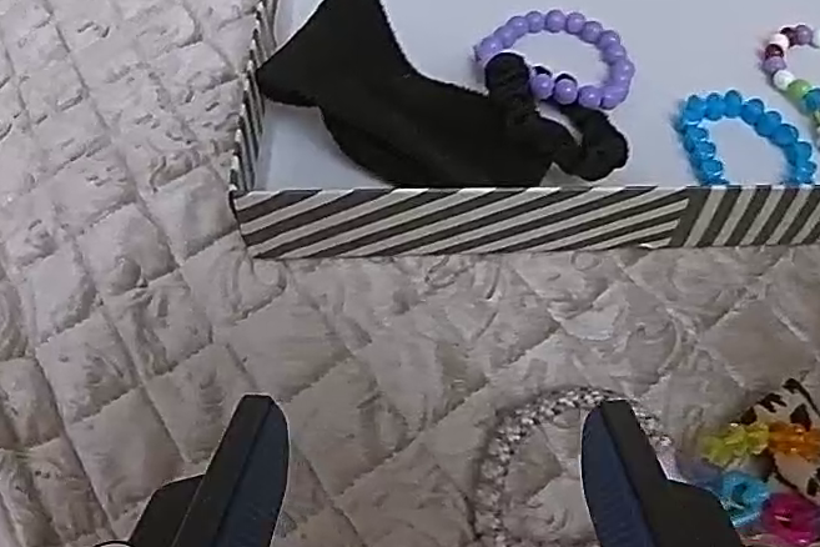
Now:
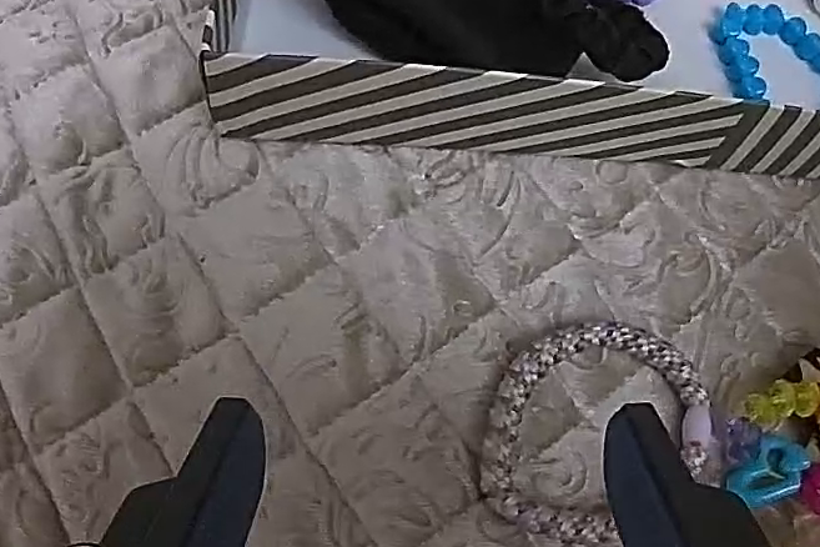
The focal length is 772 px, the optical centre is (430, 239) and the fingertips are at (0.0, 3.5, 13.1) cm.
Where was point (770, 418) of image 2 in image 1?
[727, 457]
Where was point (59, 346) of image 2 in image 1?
[129, 434]
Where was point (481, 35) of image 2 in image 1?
[456, 159]
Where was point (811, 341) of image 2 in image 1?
[769, 388]
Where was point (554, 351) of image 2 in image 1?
[533, 415]
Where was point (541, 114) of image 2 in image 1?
[518, 217]
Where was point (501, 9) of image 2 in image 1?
[474, 133]
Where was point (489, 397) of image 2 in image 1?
[480, 455]
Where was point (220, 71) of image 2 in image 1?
[247, 206]
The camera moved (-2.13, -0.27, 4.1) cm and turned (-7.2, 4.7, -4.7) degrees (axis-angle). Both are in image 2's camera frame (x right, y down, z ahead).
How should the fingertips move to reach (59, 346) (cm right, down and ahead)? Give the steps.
Same point in image 1: (129, 434)
Lens distortion: too large to triangulate
Depth ≈ 17.6 cm
Right of the camera ≈ -9.3 cm
Down from the camera ≈ 2.7 cm
Offset = (right, down, depth) - fingertips = (-9.3, 2.7, 17.6) - (0.0, 3.5, 13.1) = (-9.3, -0.8, 4.5) cm
Between the fingers? no
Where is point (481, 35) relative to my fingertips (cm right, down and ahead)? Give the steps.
Same point in image 1: (456, 159)
Lens distortion: small
Corrected for the turn = (456, 159) rotated by (7.2, -4.7, 4.7) degrees = (403, 59)
Parallax in x = 403 - 481 = -78 px
Pixels from centre = 403 - 430 = -27 px
Depth = (focal length · move right - pixels from centre · move ahead) / parallax = (772 · (-2.13) - (-27) · 4.1) / (-78) = (-1644.36 - (-110.7)) / (-78) = -1533.66 / (-78) = 19.7 cm
Right of the camera = (x - centre x) · depth / focal length = (481 - 430) · 19.7 / 772 = 1.3 cm
Down from the camera = (y - centre y) · depth / focal length = (35 - 239) · 19.7 / 772 = -5.2 cm
Offset = (right, down, depth) - fingertips = (1.3, -5.2, 19.7) - (0.0, 3.5, 13.1) = (1.3, -8.7, 6.6) cm
Between the fingers? no
